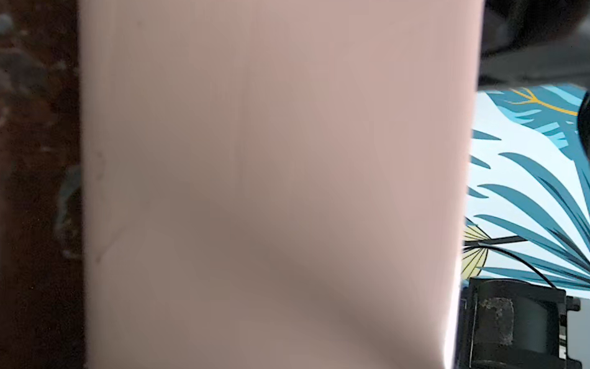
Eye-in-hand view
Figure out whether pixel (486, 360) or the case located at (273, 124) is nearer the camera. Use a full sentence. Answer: Depth-wise, of the case located at (273, 124) and pixel (486, 360), the nearer is the case located at (273, 124).
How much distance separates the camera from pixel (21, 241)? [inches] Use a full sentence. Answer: From the lens, pixel (21, 241) is about 3.1 inches away.
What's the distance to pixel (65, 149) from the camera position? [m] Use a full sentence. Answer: The range from the camera to pixel (65, 149) is 0.084 metres.
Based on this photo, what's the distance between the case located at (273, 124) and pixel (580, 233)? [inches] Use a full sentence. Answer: The 3D distance between the case located at (273, 124) and pixel (580, 233) comes to 29.2 inches.
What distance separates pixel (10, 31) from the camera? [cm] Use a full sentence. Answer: In camera coordinates, pixel (10, 31) has a depth of 6.9 centimetres.
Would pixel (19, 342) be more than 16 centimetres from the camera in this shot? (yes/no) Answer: No.
